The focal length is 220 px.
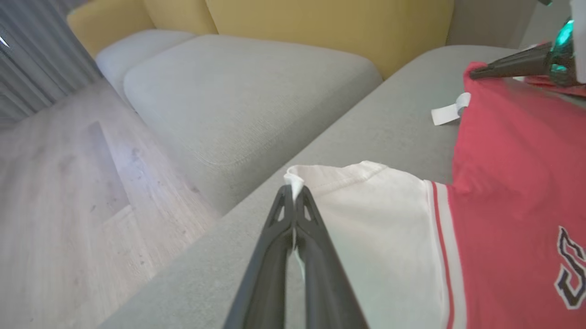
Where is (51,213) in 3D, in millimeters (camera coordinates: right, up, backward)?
(-1152, -190, -1014)

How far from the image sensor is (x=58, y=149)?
1.477 metres

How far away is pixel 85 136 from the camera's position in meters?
1.493

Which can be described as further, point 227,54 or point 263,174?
point 227,54

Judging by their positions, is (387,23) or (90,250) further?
(90,250)

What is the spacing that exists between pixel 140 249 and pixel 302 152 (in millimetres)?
737

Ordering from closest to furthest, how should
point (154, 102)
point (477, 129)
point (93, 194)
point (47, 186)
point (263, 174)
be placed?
1. point (477, 129)
2. point (263, 174)
3. point (154, 102)
4. point (93, 194)
5. point (47, 186)

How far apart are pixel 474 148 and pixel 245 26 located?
1.101 m

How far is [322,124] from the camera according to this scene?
515mm

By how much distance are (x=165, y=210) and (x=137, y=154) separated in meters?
0.523

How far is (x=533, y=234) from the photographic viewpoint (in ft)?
0.572

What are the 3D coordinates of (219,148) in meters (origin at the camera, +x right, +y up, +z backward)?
(-0.150, 0.053, -0.462)

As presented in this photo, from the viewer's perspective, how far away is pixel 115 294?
2.210ft

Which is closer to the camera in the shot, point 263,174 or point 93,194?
point 263,174

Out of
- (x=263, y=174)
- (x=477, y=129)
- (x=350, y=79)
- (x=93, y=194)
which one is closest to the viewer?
(x=477, y=129)

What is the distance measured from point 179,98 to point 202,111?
0.145m

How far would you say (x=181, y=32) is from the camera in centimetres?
134.8

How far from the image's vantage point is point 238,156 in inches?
17.48

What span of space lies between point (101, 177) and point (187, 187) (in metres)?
0.581

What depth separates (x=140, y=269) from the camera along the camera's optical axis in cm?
71.3

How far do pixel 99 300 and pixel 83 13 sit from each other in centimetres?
219.2

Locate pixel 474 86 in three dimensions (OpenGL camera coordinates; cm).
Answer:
(23.4, 11.3, -27.8)

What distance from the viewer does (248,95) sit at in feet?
1.805
